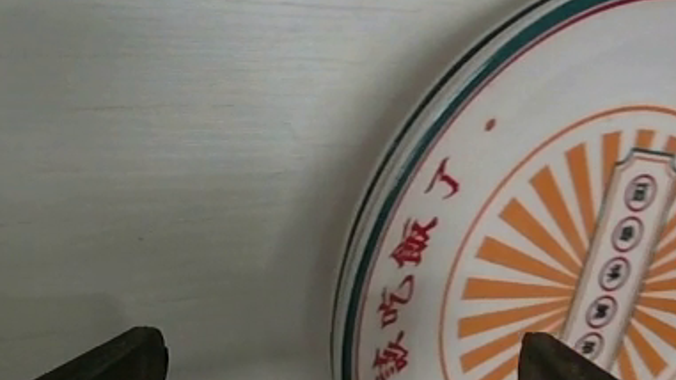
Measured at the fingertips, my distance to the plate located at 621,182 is 4.0 inches.
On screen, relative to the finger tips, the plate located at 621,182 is higher.
